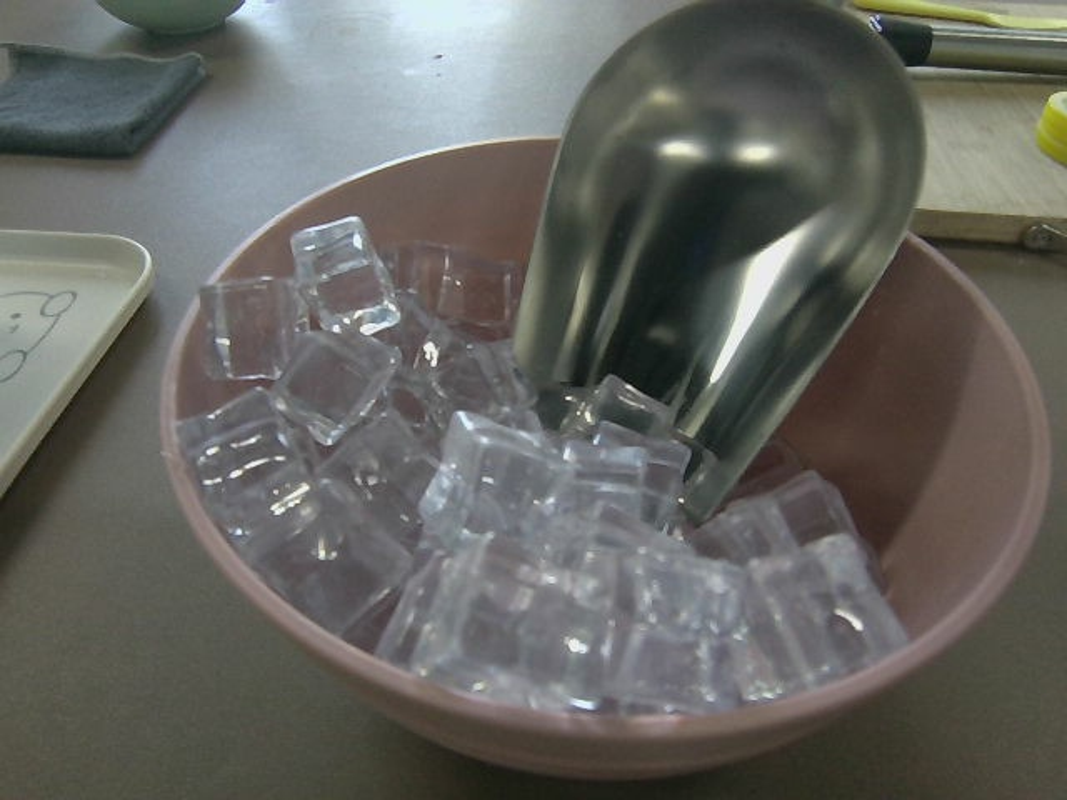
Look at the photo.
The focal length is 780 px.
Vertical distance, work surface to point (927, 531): 0.06 m
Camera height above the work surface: 0.21 m
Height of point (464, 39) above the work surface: 0.00 m
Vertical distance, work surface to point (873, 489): 0.05 m
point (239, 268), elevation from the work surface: 0.09 m
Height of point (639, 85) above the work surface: 0.13 m
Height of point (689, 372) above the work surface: 0.07 m
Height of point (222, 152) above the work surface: 0.00 m
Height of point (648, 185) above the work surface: 0.11 m
